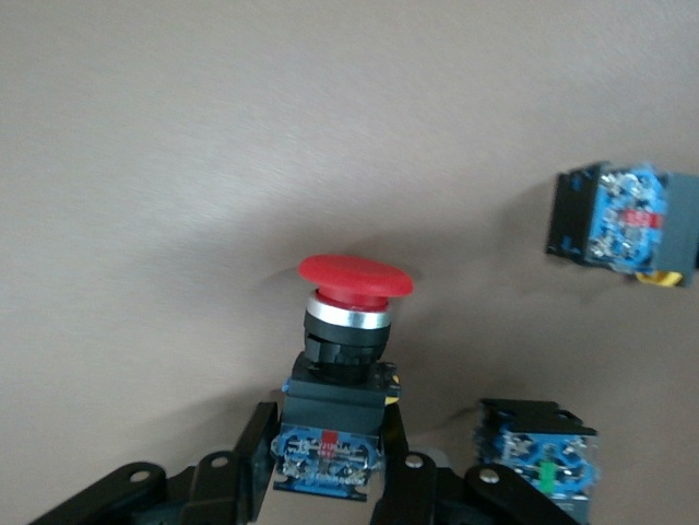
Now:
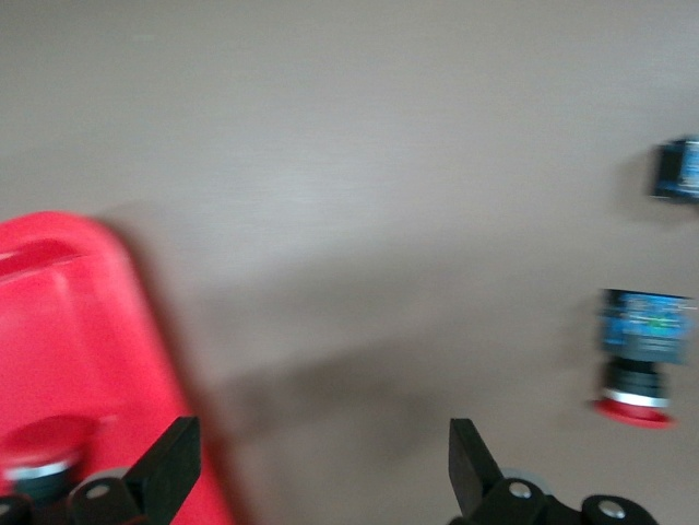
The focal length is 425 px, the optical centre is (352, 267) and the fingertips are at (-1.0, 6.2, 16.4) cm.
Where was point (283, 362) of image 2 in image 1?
out of view
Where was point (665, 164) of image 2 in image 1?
[566, 210]
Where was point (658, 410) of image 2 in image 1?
out of view
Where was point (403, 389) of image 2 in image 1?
out of view
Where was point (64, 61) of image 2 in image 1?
out of view
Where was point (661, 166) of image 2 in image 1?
[561, 213]
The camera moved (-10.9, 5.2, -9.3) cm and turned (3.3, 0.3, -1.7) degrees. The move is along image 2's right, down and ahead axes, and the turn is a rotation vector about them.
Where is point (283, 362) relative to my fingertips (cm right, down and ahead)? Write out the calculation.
Same point in image 1: out of view, so can't triangulate
Estimated depth ~ 25.5 cm
Right of the camera = (x - centre x) * depth / focal length = (283 - 352) * 25.5 / 425 = -4.1 cm
Down from the camera = (y - centre y) * depth / focal length = (362 - 267) * 25.5 / 425 = 5.7 cm
From the fingertips = (right, down, depth) - fingertips = (-4.1, 5.7, 25.5) - (-1.0, 6.2, 16.4) = (-3.1, -0.5, 9.1) cm
Would the fingertips close on that exact spot? no
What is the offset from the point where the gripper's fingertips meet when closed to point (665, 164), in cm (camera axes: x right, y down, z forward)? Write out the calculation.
Same point in image 1: (566, 210)
Lens distortion: small
Corrected for the turn = (566, 210) rotated by (-3.3, -0.3, 1.7) degrees = (563, 241)
Disparity in x = 563 - 665 = -102 px
Pixels from centre = 563 - 352 = 211 px
Depth = (focal length * move right - pixels from centre * move ahead) / disparity = (425 * (-10.9) - 211 * (-9.3)) / (-102) = (-4632.5 - (-1962.3)) / (-102) = -2670.2 / (-102) = 26.2 cm
Right of the camera ~ 19.5 cm
Down from the camera ~ -6.4 cm
From the fingertips = (right, down, depth) - fingertips = (19.5, -6.4, 26.2) - (-1.0, 6.2, 16.4) = (20.5, -12.6, 9.8) cm
Would the fingertips close on that exact spot? no
